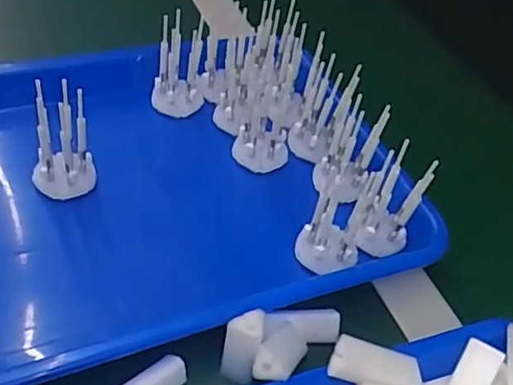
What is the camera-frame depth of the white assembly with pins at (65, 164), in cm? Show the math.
Edges: (64, 79), (64, 200)
Physical size across the line of sight ~ 7.6 cm
Apparent size = 200 - 79 = 121 px
Focal length ~ 620 px
Distance from the camera = focal length * physical size / apparent size = 620 * 7.6 / 121 = 38.9 cm
